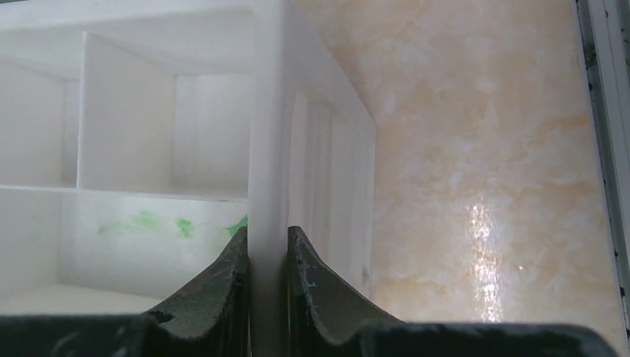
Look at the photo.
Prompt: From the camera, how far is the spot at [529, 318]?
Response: about 33.7cm

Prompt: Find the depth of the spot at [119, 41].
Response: about 15.1cm

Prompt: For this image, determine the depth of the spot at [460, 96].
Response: about 35.1cm

